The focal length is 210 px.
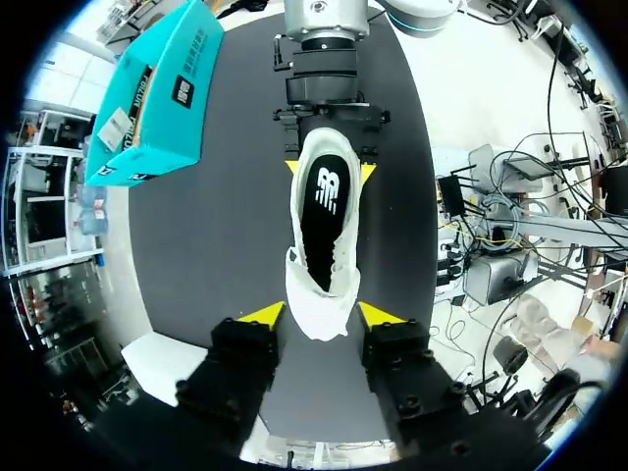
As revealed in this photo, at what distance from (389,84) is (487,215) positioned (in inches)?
36.62

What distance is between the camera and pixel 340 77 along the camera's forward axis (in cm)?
14.5

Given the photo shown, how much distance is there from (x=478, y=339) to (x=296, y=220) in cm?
165.1

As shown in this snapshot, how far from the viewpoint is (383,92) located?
28.5 centimetres

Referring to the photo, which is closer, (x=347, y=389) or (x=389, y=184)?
(x=389, y=184)

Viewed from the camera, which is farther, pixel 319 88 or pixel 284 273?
pixel 284 273

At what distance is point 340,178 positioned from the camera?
0.264 meters

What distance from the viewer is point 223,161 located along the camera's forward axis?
1.080 ft

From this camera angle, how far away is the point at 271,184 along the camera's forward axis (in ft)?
1.057

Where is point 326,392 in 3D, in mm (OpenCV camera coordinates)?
(17, 353, 350)

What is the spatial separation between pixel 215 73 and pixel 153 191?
0.305m

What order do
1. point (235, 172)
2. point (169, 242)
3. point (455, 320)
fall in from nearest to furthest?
point (235, 172), point (169, 242), point (455, 320)

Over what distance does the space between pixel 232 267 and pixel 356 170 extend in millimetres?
266

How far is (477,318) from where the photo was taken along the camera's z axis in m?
1.018

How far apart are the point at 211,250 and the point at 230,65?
40.0 centimetres

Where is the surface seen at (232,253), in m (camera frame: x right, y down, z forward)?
(-0.152, 0.039, 0.343)

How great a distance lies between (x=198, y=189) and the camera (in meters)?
0.341

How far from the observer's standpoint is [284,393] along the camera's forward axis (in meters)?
0.364

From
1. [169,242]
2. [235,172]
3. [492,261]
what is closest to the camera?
[235,172]

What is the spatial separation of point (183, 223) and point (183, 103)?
0.234 m

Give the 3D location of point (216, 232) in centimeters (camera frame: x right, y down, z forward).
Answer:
(-18.4, 0.1, 34.3)

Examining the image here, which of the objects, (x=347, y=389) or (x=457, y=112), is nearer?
(x=347, y=389)

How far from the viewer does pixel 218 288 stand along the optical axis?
354 mm
